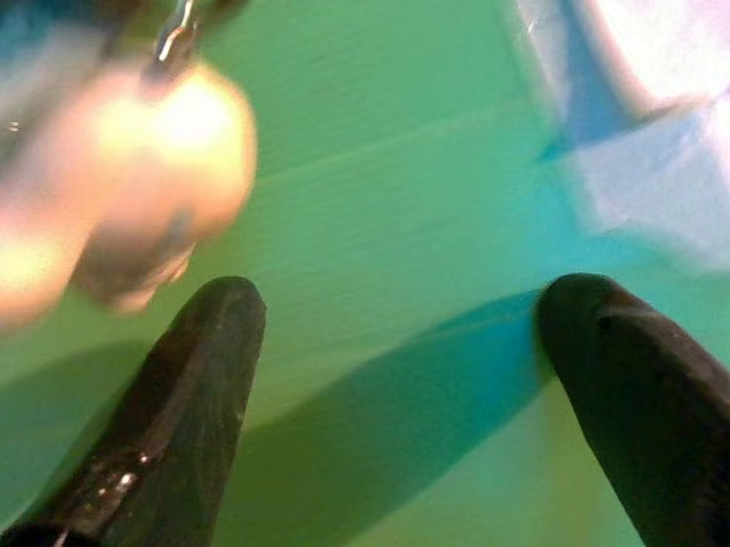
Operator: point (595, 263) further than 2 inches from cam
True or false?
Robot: true
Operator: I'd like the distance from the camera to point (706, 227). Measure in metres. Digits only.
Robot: 0.108
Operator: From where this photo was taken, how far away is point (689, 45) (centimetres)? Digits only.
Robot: 11.2
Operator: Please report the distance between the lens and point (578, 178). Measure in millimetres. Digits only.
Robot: 113
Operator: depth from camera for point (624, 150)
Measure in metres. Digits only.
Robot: 0.113
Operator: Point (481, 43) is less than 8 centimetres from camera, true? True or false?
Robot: false
